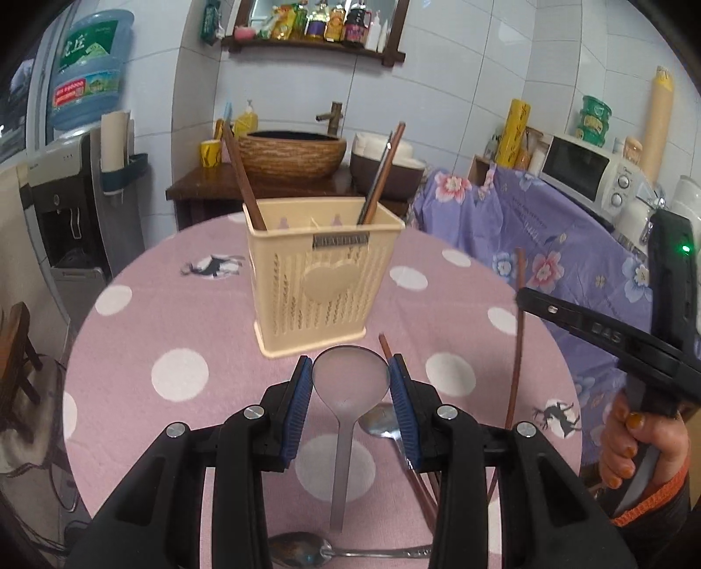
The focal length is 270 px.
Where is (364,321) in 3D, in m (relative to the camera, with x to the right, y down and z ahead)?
(0.016, 0.034, 0.319)

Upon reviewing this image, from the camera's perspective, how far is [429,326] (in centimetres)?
37.0

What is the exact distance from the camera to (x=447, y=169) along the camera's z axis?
1.189 meters

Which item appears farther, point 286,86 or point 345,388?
point 286,86

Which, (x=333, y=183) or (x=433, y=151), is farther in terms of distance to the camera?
(x=433, y=151)

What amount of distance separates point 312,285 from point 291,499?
0.627 ft

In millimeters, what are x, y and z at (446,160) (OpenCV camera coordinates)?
(473, -662, 1163)

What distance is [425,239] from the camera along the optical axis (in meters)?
0.607

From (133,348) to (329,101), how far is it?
113.4cm

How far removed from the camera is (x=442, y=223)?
807mm

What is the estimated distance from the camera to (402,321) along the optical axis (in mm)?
369

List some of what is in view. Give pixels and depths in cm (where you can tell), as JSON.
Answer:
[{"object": "water dispenser", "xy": [66, 210]}, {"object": "purple flowered cloth", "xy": [548, 245], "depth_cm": 72.3}, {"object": "beige perforated utensil holder", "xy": [324, 289], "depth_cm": 25.1}, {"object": "steel spoon", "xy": [381, 421], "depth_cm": 23.4}, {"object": "pink dotted table", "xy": [175, 315], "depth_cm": 29.6}, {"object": "woven basin", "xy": [289, 153], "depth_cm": 69.0}]

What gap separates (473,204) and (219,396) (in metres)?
0.876

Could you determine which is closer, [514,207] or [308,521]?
[308,521]

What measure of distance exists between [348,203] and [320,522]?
0.307m

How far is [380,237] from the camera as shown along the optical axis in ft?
0.782

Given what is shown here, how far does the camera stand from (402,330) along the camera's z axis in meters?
0.355

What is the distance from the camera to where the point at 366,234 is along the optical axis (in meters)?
0.228
